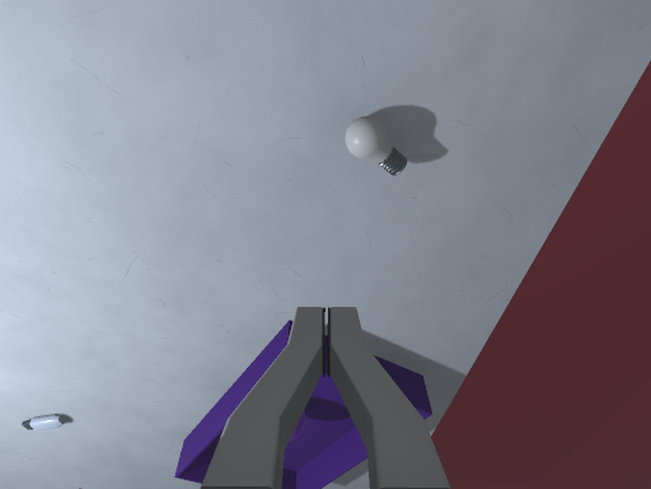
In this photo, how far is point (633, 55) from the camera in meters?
0.225

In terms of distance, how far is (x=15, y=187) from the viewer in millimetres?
266

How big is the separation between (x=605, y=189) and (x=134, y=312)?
45.06 inches

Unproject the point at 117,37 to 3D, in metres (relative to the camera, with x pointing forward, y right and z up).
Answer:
(0.213, -0.111, 0.111)

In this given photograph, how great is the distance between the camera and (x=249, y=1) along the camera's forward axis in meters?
0.205

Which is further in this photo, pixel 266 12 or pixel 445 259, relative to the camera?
pixel 445 259

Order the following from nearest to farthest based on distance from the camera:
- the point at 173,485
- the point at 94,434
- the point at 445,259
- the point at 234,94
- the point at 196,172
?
the point at 234,94 → the point at 196,172 → the point at 445,259 → the point at 94,434 → the point at 173,485

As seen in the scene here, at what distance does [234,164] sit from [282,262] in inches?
3.45

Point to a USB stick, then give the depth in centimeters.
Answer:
[45,422], 42.6 centimeters

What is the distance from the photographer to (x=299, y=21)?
211mm

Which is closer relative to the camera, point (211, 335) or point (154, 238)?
point (154, 238)

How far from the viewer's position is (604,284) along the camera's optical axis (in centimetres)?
124.1

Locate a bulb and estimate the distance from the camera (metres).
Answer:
[374,144], 0.228 metres

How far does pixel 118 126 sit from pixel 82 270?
0.432ft

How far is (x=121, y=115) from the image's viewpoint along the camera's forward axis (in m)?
0.239

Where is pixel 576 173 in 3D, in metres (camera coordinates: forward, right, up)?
(0.270, 0.170, 0.048)

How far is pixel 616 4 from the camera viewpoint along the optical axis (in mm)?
209

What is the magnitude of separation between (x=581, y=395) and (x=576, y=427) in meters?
0.265

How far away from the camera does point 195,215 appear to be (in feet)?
0.929
